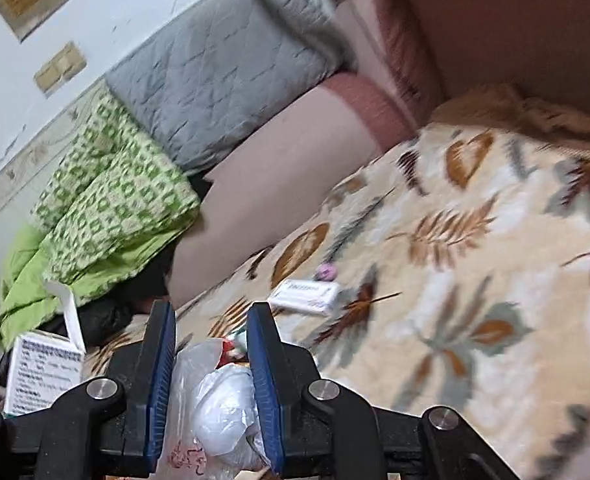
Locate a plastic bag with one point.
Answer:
(214, 415)

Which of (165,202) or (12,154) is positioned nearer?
(165,202)

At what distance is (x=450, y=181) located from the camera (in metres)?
0.605

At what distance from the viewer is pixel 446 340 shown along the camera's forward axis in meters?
0.377

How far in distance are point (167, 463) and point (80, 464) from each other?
0.048 metres

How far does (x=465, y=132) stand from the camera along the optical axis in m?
0.694

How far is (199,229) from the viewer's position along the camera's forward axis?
0.878 meters

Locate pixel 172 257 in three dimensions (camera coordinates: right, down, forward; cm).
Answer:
(-27.8, 4.1, 88.1)

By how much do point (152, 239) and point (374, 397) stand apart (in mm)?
649

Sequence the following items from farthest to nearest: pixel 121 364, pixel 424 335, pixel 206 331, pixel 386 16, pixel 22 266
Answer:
1. pixel 22 266
2. pixel 386 16
3. pixel 206 331
4. pixel 424 335
5. pixel 121 364

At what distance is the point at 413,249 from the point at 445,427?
483 millimetres

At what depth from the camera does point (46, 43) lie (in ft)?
2.917

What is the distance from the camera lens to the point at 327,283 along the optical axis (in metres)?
0.579

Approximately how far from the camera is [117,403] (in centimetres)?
7.0

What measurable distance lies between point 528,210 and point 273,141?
611 millimetres

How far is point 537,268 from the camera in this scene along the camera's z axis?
1.171 ft

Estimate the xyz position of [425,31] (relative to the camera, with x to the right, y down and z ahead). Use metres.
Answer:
(0.329, -0.467, 0.804)

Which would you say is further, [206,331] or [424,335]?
[206,331]
